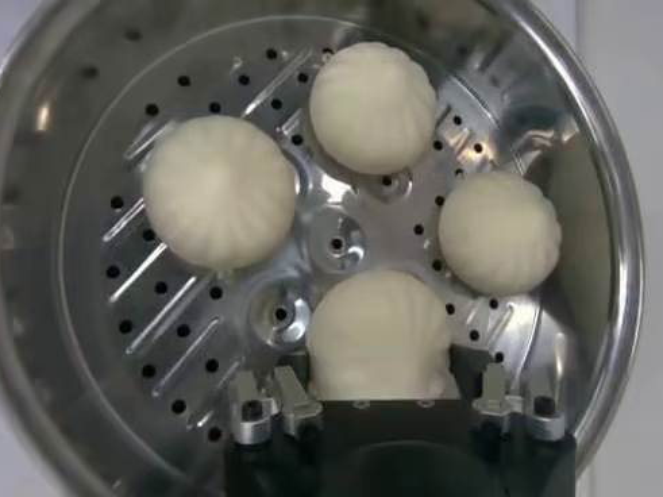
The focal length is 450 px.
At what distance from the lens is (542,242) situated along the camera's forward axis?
232 mm

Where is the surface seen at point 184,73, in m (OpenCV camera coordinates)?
(-0.080, -0.096, 0.251)

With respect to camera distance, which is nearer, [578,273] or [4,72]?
[4,72]

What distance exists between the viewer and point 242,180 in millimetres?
207

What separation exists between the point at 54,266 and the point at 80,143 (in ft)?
0.204

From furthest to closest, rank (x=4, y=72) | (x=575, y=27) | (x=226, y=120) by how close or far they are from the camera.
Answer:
(x=575, y=27) > (x=226, y=120) > (x=4, y=72)

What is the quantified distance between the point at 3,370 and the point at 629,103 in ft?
1.810

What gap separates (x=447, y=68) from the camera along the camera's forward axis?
0.910 feet

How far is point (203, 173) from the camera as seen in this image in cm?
20.3

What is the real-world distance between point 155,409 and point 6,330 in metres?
0.086

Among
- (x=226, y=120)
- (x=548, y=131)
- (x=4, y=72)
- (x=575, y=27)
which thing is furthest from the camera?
(x=575, y=27)

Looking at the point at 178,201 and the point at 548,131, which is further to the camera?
the point at 548,131

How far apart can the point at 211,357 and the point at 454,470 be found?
0.145 meters

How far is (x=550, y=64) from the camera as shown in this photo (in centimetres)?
24.1

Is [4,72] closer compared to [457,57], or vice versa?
[4,72]

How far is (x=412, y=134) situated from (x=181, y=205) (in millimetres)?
120

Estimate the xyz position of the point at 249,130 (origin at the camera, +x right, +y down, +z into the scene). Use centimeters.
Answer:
(-3.9, -5.7, 21.9)

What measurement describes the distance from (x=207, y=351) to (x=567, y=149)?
0.762ft

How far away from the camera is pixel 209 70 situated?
10.04 inches

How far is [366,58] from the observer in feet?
0.741

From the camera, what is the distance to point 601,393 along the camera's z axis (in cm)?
21.2

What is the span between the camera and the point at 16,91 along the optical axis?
17.5cm

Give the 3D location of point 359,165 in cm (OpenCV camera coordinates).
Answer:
(1.6, -4.5, 24.1)
